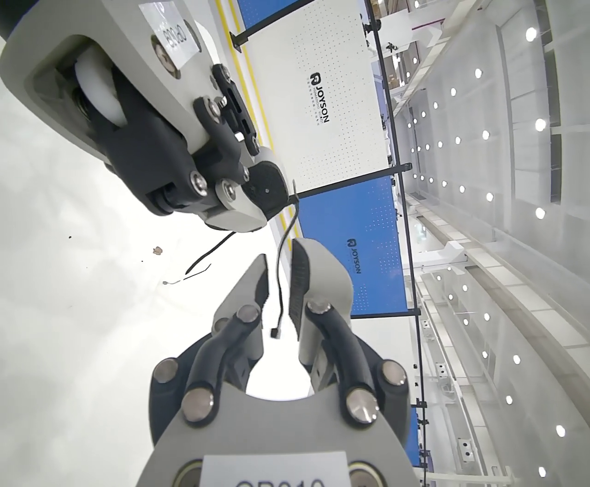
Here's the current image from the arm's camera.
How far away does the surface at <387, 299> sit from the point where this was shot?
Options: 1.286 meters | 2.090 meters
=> 2.090 meters
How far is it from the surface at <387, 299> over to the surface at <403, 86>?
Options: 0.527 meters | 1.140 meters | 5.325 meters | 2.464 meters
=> 5.325 meters
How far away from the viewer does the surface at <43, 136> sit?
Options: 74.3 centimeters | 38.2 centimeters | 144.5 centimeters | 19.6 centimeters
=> 19.6 centimeters
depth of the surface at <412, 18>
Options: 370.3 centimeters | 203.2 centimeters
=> 370.3 centimeters
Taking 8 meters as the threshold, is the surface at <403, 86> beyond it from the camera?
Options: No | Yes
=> No
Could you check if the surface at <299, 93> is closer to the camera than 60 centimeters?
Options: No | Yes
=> No
